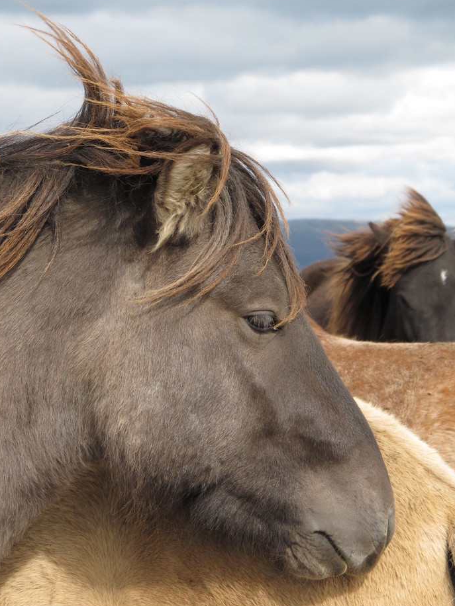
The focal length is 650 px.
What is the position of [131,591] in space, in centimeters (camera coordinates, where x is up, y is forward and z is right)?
(-114, 256, -38)

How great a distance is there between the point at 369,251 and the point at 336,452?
235 inches

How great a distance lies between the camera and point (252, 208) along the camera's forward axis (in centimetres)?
267

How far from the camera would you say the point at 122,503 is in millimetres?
2527

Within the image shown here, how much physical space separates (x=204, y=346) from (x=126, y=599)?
1.06m

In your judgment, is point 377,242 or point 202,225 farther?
point 377,242

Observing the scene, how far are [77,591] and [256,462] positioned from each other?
0.88m

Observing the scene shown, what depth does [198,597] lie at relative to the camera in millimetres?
2532

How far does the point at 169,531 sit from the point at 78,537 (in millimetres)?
364

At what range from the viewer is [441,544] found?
2.66 metres

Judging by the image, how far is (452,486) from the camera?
2822 mm

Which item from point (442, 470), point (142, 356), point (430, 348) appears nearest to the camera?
point (142, 356)

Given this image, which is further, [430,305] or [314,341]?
[430,305]

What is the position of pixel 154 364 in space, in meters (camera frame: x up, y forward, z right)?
(-0.23, 2.37, -0.27)

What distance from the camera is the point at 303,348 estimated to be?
2.57 meters

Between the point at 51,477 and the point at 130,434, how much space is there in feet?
1.09

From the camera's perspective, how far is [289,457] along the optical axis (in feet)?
7.98

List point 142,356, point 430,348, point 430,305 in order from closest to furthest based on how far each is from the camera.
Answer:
point 142,356 < point 430,348 < point 430,305

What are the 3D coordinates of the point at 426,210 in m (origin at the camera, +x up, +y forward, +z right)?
(1.13, 7.85, 2.42)

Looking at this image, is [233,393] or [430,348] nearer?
[233,393]

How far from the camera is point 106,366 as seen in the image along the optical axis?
2.34 meters

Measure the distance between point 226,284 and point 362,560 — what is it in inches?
45.3

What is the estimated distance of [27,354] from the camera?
7.60 ft
